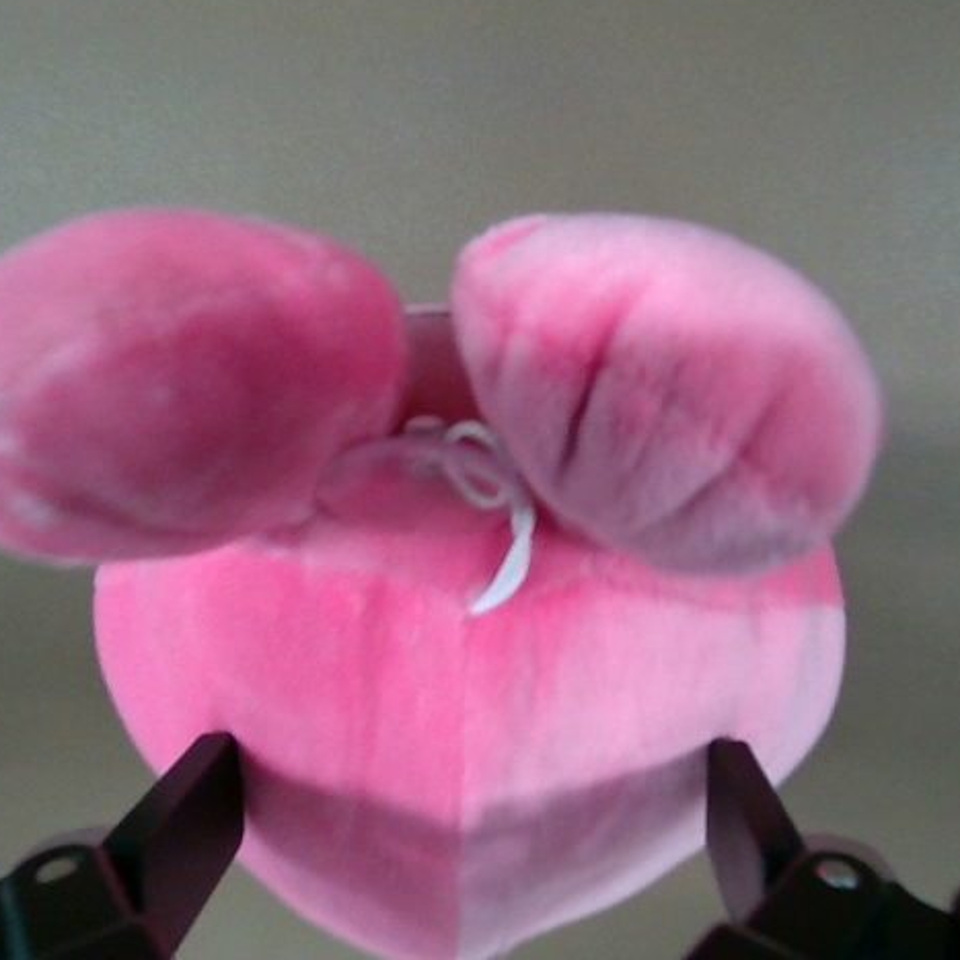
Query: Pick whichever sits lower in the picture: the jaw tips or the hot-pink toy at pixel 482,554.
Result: the jaw tips
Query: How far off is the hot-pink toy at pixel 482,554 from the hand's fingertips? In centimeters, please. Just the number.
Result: 6.4
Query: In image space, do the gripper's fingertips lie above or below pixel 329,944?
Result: above
